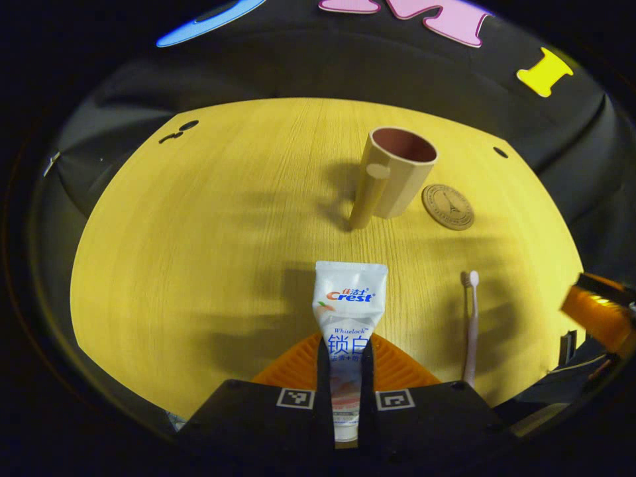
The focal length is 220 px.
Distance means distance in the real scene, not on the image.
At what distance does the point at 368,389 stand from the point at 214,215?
26.4 centimetres

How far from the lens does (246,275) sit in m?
0.216

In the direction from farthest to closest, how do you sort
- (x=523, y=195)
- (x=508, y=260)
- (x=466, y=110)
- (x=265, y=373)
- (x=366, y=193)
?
1. (x=466, y=110)
2. (x=523, y=195)
3. (x=508, y=260)
4. (x=366, y=193)
5. (x=265, y=373)

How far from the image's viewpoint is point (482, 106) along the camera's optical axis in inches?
12.89

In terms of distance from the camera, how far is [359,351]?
0.369 ft

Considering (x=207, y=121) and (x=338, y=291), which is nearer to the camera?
(x=338, y=291)

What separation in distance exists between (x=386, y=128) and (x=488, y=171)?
31.6 cm

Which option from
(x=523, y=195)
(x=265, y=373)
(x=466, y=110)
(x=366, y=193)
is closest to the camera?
(x=265, y=373)

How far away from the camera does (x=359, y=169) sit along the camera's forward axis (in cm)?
29.6

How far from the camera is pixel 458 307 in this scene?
0.195 meters

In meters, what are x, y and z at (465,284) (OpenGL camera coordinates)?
(0.178, -0.064, -0.208)

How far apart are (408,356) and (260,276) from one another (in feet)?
0.545

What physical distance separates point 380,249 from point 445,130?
0.431 meters

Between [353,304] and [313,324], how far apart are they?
84mm

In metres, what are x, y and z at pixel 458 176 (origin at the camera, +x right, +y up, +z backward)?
(0.246, 0.130, -0.304)

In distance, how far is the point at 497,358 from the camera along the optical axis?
15.4cm

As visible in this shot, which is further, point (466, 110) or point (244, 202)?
point (466, 110)

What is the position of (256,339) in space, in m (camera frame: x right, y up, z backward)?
(-0.065, -0.111, -0.182)

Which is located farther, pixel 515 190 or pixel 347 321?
pixel 515 190

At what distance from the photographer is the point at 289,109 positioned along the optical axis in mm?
393

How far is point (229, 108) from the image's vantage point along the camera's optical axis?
41.0 cm

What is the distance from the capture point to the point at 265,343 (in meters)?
0.181

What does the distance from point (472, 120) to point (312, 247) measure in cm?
61.5
